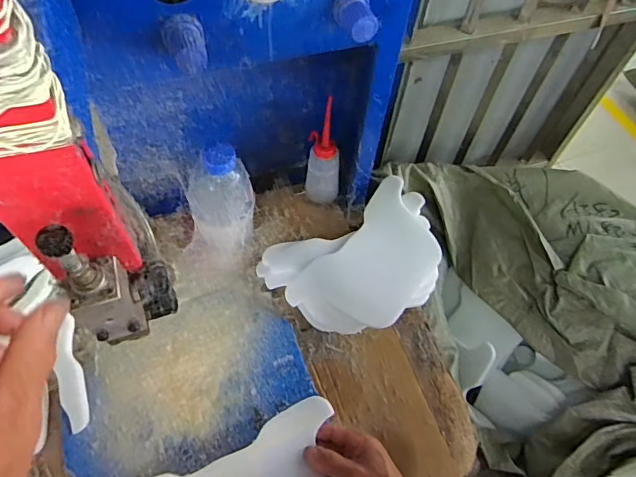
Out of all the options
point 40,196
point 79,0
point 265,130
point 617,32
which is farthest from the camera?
point 617,32

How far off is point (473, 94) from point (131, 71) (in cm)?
64.5

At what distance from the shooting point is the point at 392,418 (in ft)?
1.923

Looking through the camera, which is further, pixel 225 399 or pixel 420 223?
pixel 420 223

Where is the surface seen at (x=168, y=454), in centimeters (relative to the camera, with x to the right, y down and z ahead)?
(-17.3, 25.0, 54.4)

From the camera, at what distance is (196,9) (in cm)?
40.5

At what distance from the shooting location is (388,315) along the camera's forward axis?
2.067 feet

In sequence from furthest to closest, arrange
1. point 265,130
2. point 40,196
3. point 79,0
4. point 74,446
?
point 265,130 → point 74,446 → point 79,0 → point 40,196

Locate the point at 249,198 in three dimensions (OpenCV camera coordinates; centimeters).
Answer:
(-9.3, -5.4, 63.2)

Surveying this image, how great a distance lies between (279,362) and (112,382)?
0.206 m

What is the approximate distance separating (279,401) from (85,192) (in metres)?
0.396

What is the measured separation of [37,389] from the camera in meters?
0.229

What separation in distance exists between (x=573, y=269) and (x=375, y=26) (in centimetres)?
59.6

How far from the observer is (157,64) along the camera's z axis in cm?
43.4

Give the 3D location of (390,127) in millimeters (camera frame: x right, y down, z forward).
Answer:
(130, -202, 850)

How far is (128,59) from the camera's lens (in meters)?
0.422

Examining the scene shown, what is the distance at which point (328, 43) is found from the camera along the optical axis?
475 mm

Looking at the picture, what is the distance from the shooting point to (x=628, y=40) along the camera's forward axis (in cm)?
83.3

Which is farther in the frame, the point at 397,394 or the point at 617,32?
the point at 617,32

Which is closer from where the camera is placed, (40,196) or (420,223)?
(40,196)

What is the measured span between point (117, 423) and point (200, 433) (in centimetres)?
9.8

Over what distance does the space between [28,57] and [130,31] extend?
22.7 cm

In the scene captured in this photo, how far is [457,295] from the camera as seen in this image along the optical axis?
889 mm
